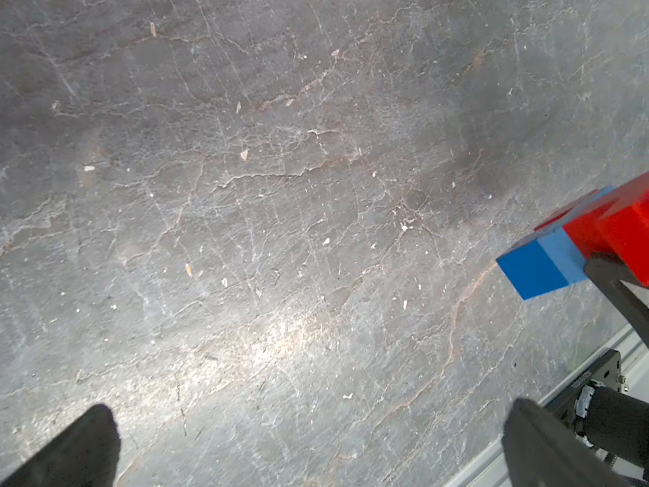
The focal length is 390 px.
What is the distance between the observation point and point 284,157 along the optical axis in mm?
226

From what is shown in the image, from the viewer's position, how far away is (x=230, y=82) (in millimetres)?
202

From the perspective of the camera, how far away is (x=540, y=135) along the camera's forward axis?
39.5 cm

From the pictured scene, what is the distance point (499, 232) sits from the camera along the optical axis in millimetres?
367

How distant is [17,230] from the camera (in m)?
0.156

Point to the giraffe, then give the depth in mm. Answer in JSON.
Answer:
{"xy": [638, 228], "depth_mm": 180}

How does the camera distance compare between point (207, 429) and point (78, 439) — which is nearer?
point (78, 439)

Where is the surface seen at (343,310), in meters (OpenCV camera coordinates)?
(0.012, 0.041, 0.265)

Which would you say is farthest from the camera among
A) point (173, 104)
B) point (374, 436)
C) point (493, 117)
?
point (493, 117)

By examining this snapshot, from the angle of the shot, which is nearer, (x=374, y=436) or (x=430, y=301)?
(x=374, y=436)

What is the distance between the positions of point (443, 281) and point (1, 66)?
0.997 feet

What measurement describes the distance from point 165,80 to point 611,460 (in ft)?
2.062

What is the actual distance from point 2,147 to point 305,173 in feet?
0.484

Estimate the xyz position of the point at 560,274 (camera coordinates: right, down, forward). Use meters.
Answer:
(0.139, 0.016, 0.238)

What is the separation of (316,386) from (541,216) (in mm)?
295

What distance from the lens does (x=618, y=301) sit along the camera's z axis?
226mm

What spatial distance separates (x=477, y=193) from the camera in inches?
13.45

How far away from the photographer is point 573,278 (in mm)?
236
